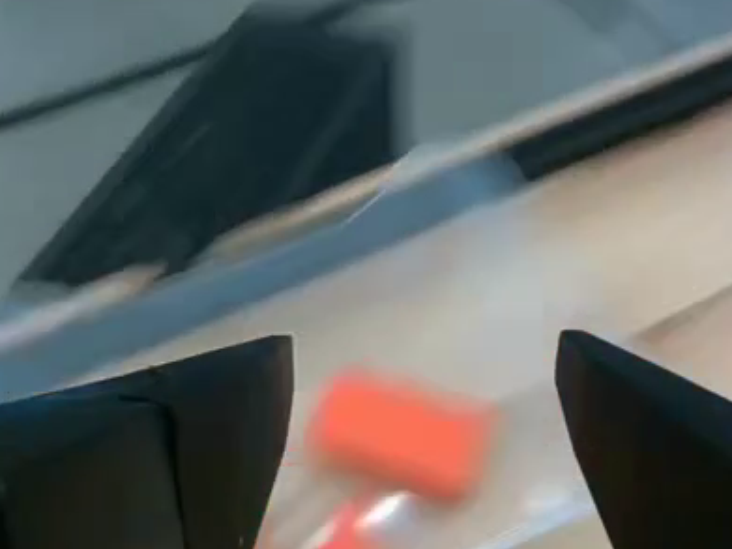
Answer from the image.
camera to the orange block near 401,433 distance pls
21.8 centimetres
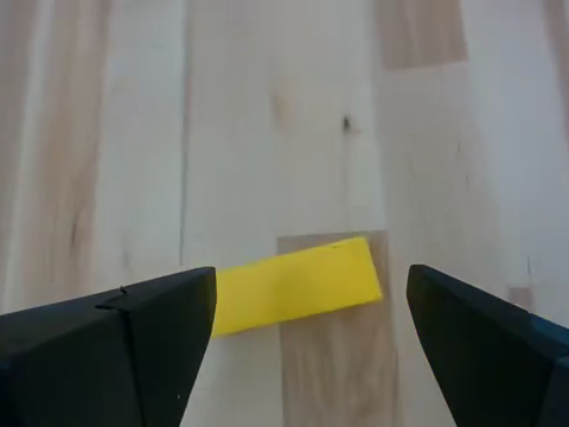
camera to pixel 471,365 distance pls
7.8 centimetres
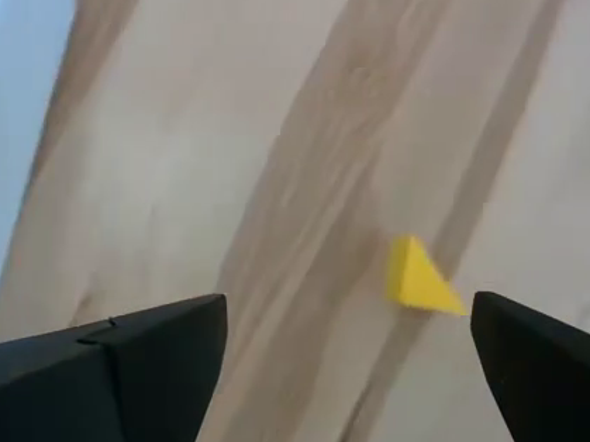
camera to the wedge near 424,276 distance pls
19.0 centimetres
